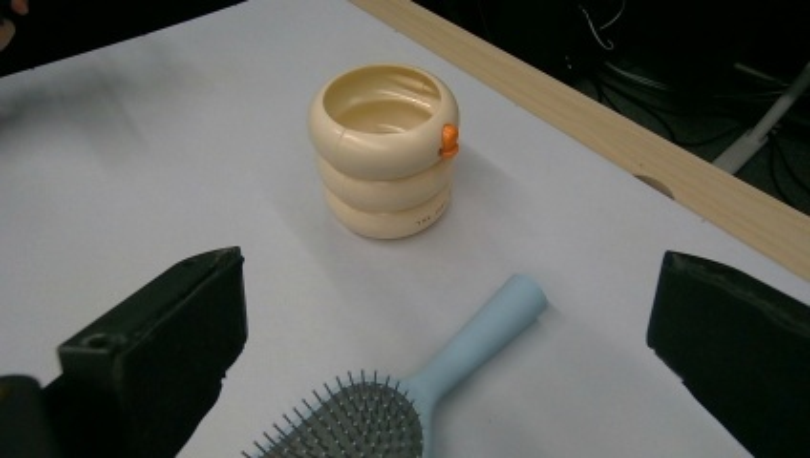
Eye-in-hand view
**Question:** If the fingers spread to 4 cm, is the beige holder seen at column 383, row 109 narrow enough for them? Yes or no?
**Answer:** No

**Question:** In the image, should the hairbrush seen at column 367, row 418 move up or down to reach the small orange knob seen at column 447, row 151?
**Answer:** Up

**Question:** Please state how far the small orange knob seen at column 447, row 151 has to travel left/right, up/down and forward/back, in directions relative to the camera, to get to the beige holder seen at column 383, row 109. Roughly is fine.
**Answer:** Left: 4 cm, up: 4 cm, forward: 5 cm

